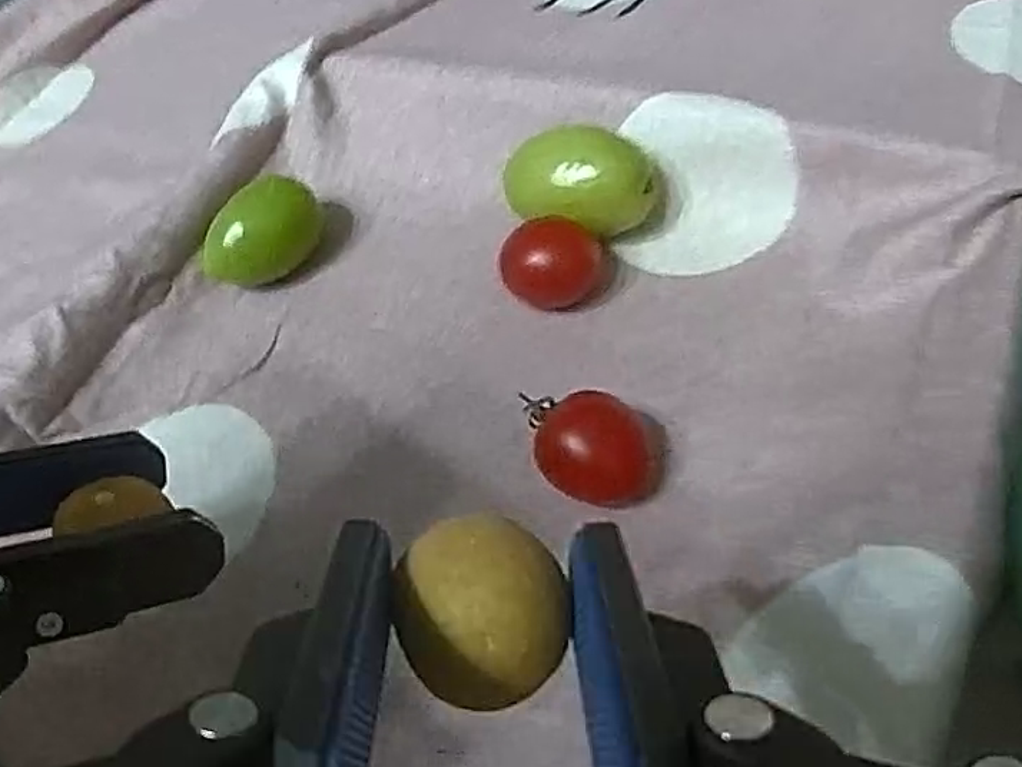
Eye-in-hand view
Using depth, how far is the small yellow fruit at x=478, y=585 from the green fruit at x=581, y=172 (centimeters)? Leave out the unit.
18.5

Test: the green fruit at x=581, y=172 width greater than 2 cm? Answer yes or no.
yes

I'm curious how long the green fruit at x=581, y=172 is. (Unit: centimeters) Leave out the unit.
5.0

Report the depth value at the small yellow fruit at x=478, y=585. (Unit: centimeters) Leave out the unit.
10.9

